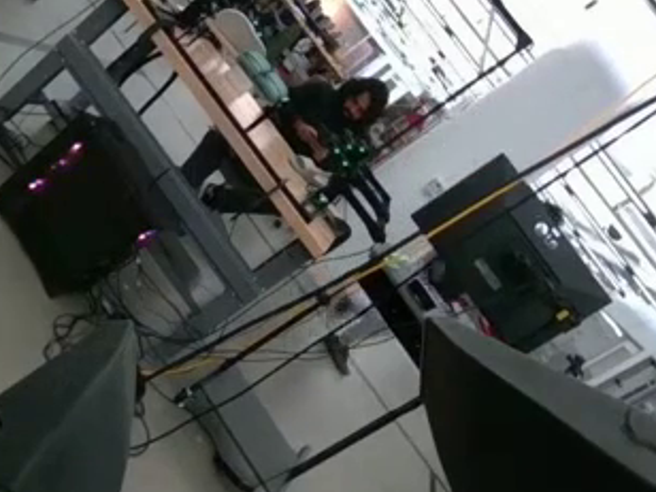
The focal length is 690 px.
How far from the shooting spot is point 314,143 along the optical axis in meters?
2.935

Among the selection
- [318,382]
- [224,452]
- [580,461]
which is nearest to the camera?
[580,461]

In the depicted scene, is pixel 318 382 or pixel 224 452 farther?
pixel 318 382

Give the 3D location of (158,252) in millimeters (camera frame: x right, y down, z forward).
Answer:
(-665, 25, 2615)

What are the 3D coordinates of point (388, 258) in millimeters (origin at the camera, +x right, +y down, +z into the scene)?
(200, 44, 2508)

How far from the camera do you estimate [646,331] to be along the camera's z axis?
4160 mm

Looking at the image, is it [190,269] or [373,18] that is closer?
[190,269]

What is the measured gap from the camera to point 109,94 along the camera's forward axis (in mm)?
2483

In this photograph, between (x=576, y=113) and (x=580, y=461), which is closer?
(x=580, y=461)

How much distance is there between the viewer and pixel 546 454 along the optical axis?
78 millimetres

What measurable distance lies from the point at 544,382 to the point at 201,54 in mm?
2747

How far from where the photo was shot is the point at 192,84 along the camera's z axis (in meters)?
2.424

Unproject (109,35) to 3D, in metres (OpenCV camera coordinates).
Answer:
(-0.945, -0.914, 2.841)

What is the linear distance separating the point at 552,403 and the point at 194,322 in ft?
8.574

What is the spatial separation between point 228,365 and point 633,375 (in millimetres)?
2518

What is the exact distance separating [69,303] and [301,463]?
46.38 inches

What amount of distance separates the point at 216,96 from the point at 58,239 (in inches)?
30.66

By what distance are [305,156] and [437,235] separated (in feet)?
2.368

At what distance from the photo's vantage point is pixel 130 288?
2.623 metres

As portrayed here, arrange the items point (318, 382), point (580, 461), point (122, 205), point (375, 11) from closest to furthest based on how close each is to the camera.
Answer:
point (580, 461), point (122, 205), point (375, 11), point (318, 382)

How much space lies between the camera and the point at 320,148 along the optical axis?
2.930 metres

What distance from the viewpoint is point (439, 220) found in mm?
2498

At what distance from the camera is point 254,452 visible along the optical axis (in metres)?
2.739
